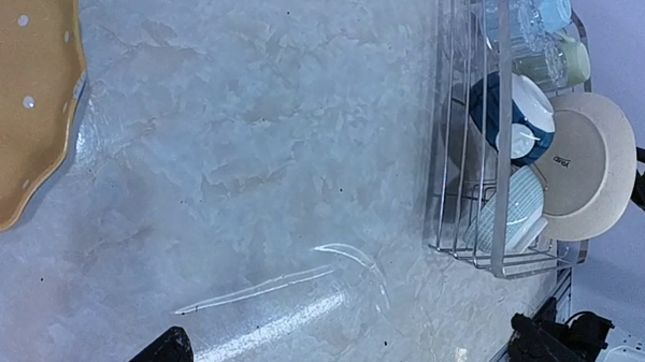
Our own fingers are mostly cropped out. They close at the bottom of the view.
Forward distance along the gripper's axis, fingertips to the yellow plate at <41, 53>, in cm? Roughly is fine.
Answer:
12 centimetres.
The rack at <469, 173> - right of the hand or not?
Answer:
Yes.
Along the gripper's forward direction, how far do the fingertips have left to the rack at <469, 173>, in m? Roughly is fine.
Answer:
0.36 metres.
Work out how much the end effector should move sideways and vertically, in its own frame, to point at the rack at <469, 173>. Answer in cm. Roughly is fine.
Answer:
16 centimetres to the right; 14 centimetres down.
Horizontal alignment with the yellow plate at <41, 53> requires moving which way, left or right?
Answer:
Left.
